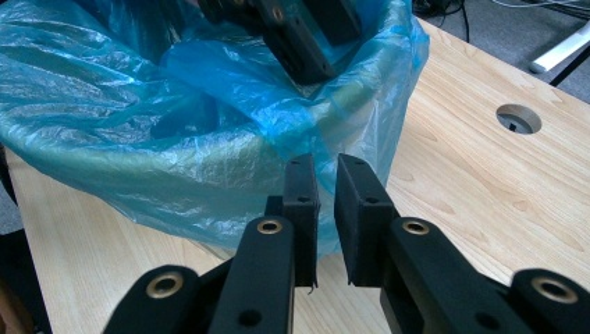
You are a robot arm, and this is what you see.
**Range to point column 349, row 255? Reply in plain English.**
The distance from the camera to point column 349, row 255 is 8.2 centimeters.

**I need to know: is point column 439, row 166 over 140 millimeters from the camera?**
Yes

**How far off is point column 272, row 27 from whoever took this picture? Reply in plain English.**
From the viewpoint of this photo, point column 272, row 27 is 14.2 centimeters away.

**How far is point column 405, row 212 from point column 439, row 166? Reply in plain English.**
Point column 405, row 212 and point column 439, row 166 sit about 7.2 centimeters from each other.

